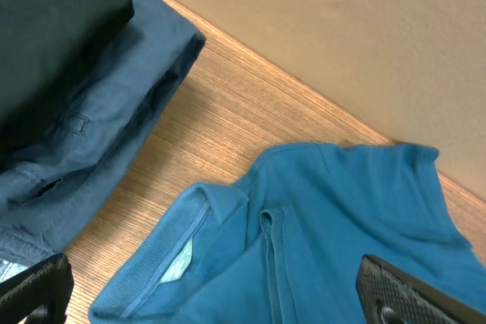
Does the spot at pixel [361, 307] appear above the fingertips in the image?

no

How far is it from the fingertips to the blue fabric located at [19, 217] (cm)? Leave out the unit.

17.5

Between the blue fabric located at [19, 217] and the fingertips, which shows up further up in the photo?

the blue fabric located at [19, 217]

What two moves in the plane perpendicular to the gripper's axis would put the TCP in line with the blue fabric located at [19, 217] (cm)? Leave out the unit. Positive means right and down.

(-13.7, 5.1)

